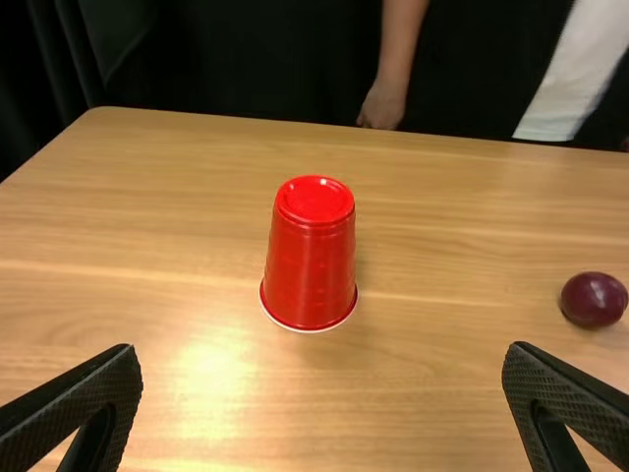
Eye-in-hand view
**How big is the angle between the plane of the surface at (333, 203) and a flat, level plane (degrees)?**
2

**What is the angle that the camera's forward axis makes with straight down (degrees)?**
48

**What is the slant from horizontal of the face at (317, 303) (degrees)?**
81

